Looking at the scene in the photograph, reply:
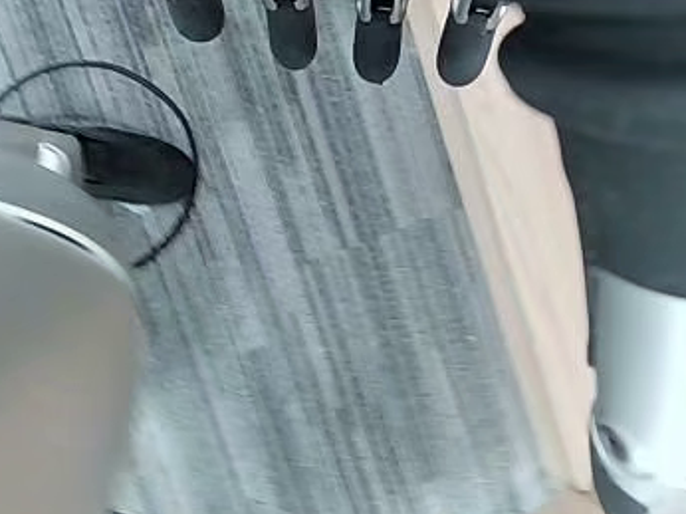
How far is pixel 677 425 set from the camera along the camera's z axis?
69 mm

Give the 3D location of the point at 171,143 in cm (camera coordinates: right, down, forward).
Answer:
(-16.4, -10.9, 58.4)

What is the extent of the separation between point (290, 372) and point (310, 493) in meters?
0.129

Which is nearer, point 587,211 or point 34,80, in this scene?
point 587,211

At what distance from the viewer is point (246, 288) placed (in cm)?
61.9

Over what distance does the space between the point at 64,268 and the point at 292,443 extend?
48.9cm

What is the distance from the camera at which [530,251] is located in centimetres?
63.1

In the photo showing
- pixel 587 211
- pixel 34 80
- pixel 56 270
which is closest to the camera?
pixel 587 211

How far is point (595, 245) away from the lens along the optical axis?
6.6cm

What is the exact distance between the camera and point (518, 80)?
0.062m

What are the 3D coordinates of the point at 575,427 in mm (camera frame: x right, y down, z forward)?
(242, 176, 662)

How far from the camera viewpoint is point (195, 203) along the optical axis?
59.6 cm

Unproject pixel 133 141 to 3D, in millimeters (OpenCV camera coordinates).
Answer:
(-194, -107, 566)

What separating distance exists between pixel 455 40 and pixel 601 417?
0.110m

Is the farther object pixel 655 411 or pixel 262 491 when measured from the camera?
pixel 262 491

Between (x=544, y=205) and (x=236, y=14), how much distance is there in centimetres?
35.9

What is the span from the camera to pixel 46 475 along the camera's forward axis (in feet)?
0.522

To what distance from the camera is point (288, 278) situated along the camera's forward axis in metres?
0.630

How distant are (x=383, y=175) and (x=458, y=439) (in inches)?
11.85

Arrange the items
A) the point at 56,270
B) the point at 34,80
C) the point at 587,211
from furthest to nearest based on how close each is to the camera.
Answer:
the point at 34,80 → the point at 56,270 → the point at 587,211

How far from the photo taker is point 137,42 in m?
0.564

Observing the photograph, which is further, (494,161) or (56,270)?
(494,161)

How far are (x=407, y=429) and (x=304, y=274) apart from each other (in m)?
0.204
